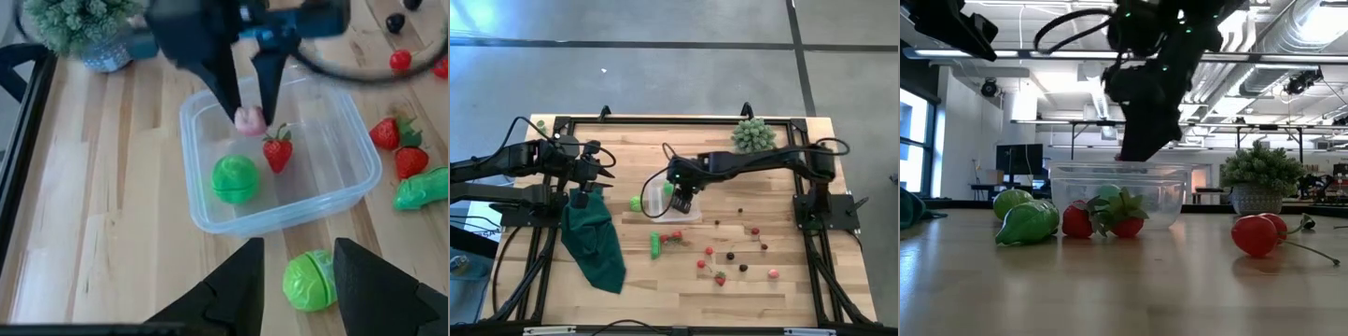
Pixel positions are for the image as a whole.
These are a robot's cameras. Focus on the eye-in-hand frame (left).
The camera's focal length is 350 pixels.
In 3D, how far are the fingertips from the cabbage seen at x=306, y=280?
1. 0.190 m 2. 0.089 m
1. 0.190 m
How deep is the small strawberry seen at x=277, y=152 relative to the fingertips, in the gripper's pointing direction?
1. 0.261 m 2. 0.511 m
1. 0.261 m
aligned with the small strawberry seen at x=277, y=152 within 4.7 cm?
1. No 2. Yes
2. Yes
